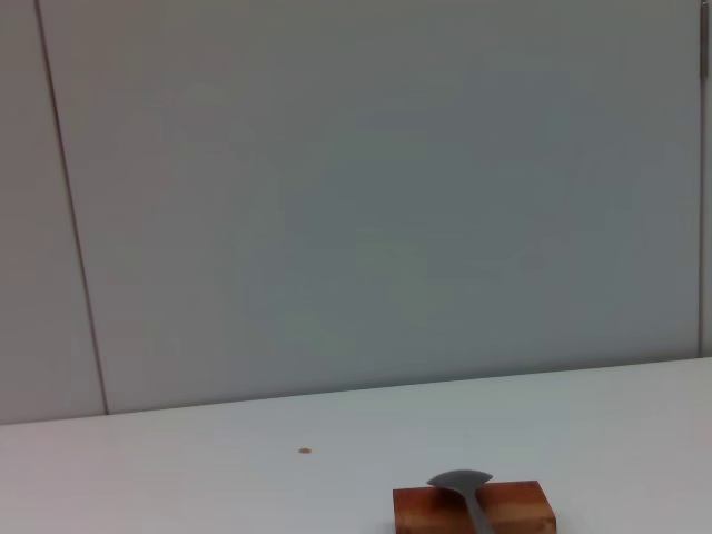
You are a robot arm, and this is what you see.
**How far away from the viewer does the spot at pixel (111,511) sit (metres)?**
0.327 metres

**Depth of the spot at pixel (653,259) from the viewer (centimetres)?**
44.6 centimetres

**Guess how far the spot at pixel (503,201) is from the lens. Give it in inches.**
17.1 inches

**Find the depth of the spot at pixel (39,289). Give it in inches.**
17.1 inches

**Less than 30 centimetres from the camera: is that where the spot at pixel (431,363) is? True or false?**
false

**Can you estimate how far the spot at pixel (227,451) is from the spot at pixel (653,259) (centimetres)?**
29.5 centimetres

